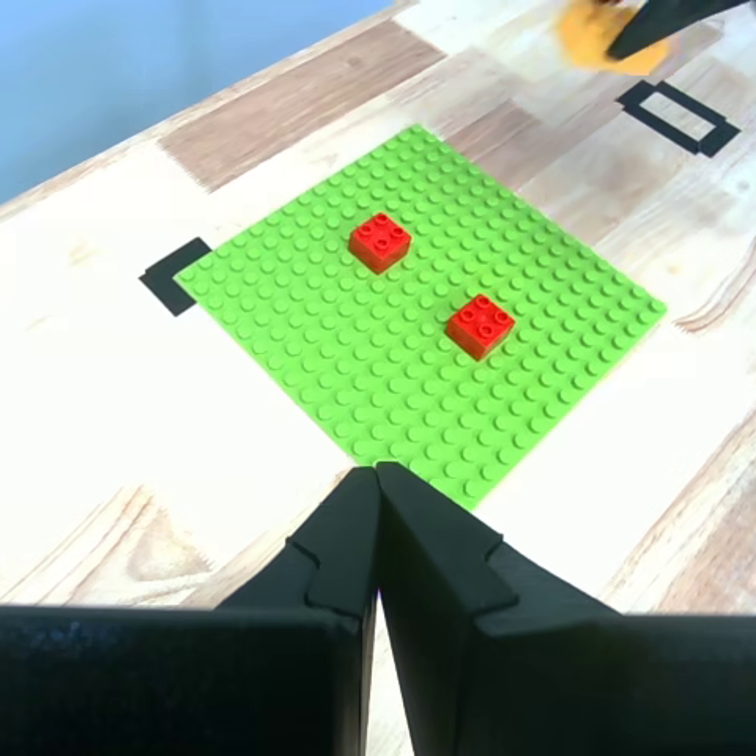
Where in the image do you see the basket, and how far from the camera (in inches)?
not in view

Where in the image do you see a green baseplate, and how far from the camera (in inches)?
339,340, 16.4 inches

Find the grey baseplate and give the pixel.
can't see any grey baseplate

